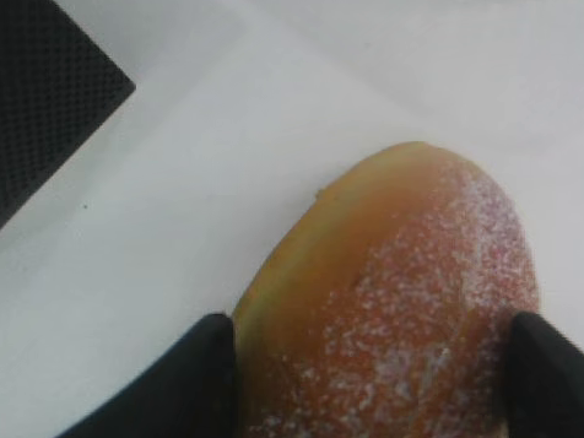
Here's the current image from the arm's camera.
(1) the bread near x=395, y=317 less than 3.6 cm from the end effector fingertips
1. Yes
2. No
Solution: 1.
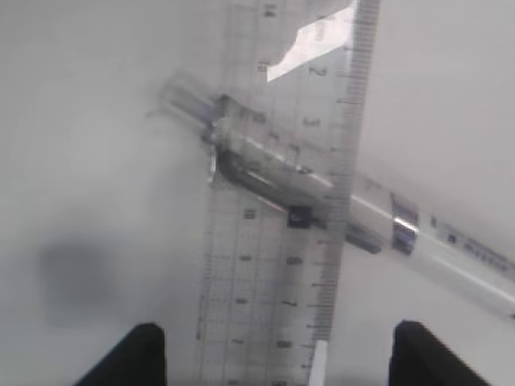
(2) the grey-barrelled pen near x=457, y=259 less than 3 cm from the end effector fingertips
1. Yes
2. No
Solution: 2.
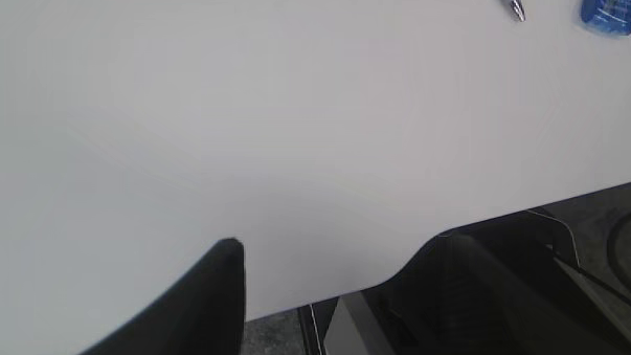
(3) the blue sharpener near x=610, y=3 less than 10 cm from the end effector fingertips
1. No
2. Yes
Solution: 1.
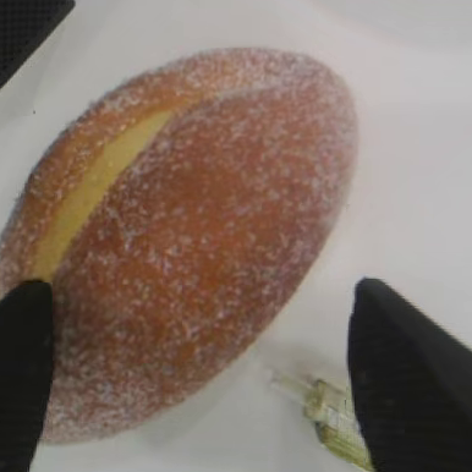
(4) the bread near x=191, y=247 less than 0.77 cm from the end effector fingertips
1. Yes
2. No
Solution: 2.
